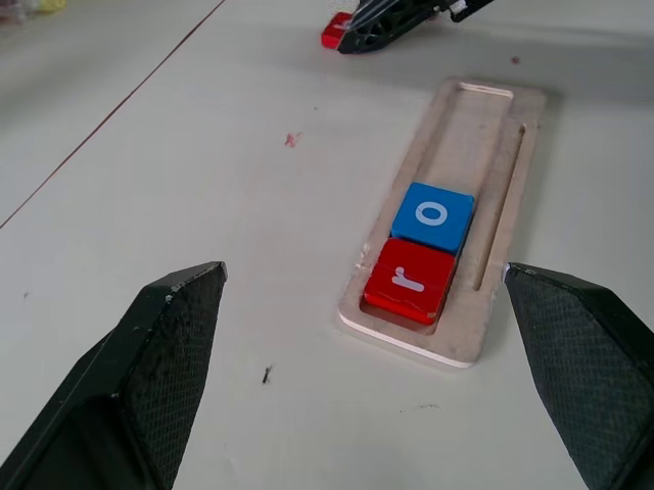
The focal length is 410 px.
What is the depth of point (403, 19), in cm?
24.7
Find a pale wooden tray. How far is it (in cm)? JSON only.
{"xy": [473, 145], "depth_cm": 21.1}
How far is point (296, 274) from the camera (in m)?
0.182
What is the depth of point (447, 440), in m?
0.144
